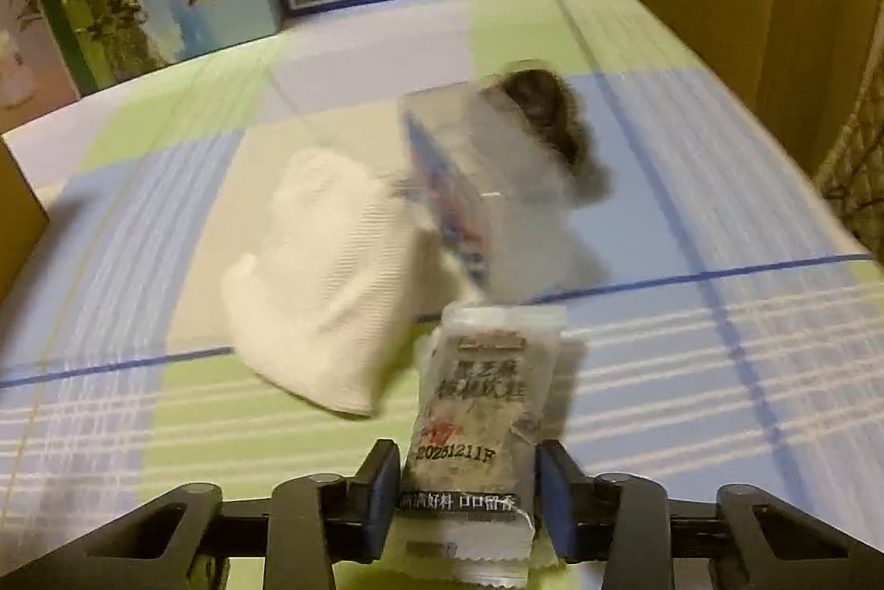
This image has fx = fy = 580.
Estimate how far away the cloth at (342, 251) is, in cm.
19.9
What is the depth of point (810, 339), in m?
0.189
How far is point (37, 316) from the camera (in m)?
0.239
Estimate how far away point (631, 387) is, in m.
0.186
